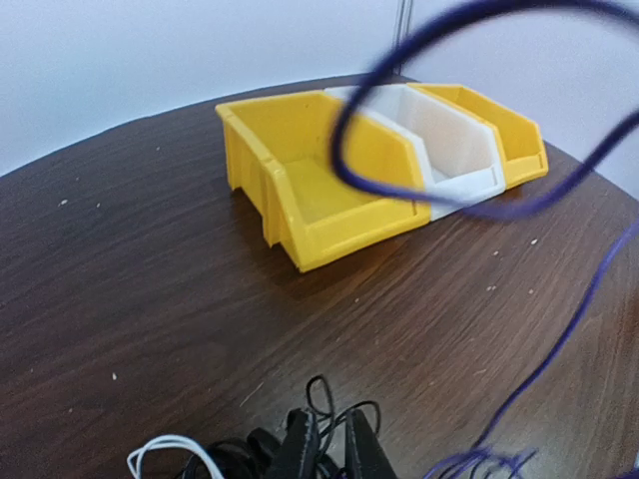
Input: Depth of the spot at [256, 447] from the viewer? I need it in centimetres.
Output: 15.1 cm.
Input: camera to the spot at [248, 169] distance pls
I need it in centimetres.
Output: 27.2 cm.
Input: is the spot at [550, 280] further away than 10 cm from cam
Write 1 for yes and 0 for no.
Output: 1
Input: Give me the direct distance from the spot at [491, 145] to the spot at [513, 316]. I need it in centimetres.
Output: 17.8 cm.
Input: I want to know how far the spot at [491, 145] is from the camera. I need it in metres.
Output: 0.307 m.
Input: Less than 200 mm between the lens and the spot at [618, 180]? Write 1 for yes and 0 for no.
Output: 0
